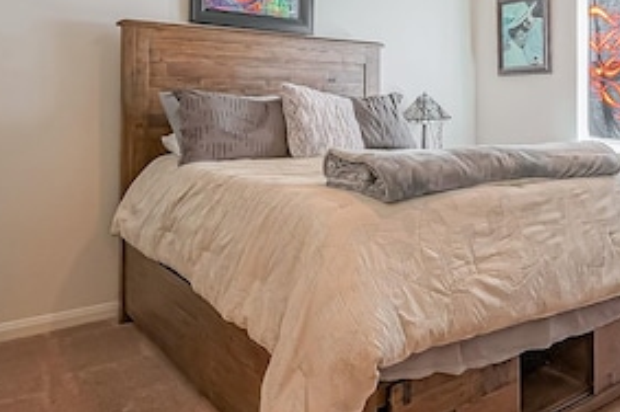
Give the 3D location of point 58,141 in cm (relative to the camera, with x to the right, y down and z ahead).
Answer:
(-116, -35, 308)

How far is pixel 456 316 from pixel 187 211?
3.90 ft

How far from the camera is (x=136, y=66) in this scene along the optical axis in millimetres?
3028

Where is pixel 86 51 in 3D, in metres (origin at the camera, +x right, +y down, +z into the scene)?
(-1.07, -0.79, 3.06)

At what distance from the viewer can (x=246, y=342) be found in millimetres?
1843

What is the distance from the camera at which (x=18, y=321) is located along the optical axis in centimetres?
312

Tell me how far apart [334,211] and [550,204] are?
0.70 m

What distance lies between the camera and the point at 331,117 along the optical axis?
290 cm

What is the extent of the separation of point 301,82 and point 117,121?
99 centimetres

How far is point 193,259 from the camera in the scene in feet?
6.93

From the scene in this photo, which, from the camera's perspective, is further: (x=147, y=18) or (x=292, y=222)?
(x=147, y=18)

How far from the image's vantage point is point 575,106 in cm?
353

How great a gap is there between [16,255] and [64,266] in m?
0.21

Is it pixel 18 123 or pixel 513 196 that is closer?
pixel 513 196

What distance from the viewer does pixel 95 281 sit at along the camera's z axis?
326 cm

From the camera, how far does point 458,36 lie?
4.18 metres

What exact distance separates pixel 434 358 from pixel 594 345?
0.71m

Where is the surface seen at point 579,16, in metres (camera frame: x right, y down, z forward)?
(1.80, -1.26, 3.39)

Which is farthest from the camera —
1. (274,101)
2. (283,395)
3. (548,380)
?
(274,101)

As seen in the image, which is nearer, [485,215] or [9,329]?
[485,215]

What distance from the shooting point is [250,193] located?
6.16 feet

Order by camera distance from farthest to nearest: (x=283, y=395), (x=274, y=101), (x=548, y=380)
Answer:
(x=274, y=101) → (x=548, y=380) → (x=283, y=395)

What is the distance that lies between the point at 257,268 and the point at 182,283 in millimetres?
787
